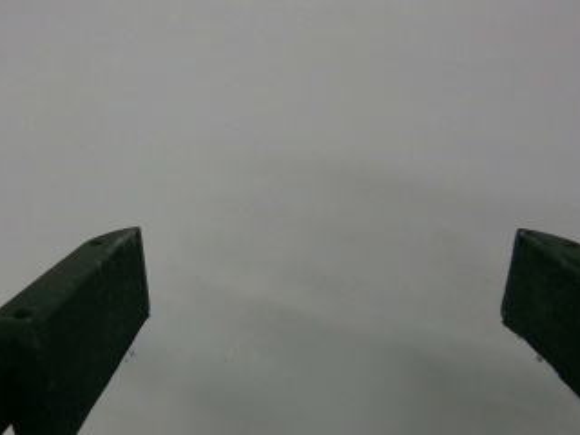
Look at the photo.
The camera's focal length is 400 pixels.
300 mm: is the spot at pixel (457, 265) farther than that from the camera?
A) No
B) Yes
A)

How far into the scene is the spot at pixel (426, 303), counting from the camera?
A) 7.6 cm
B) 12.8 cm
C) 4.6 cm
B)

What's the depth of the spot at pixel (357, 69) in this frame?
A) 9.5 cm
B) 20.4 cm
B)

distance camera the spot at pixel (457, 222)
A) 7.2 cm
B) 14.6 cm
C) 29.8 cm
B)

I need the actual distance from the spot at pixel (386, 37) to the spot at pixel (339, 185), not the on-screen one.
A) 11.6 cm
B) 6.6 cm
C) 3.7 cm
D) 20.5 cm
A)

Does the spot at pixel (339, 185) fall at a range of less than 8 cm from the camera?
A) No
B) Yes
A)

